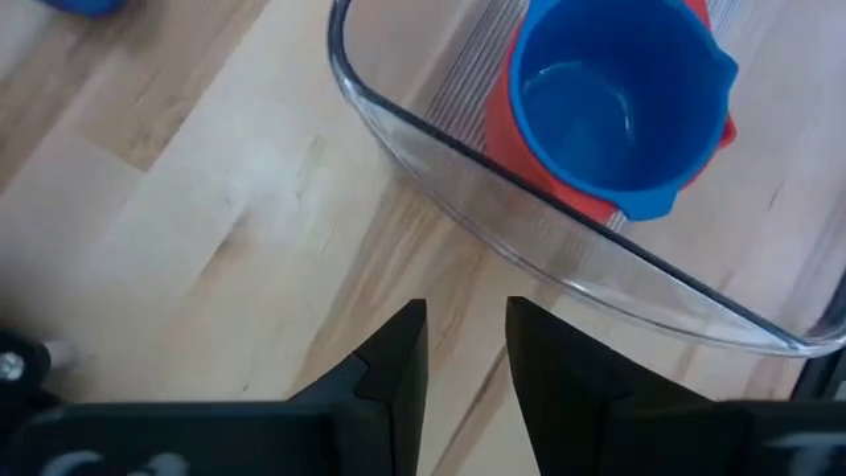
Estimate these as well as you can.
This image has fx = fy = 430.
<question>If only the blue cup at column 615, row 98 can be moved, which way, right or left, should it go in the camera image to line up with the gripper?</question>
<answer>Left</answer>
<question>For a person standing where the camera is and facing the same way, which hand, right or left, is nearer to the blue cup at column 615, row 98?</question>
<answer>Right</answer>
